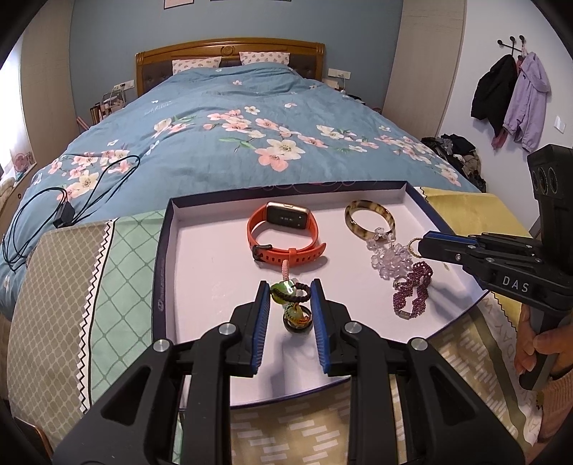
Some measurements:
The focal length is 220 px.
Is there an orange watch in view? Answer yes or no.
yes

Camera distance of the spot at pixel (x=191, y=266)? Measure in cm. Number only.
18.0

Where in the image do you see the blue floral duvet, and how far from the camera (in cm)? Answer 'null' if you can't see it.
(x=233, y=135), 48.1 cm

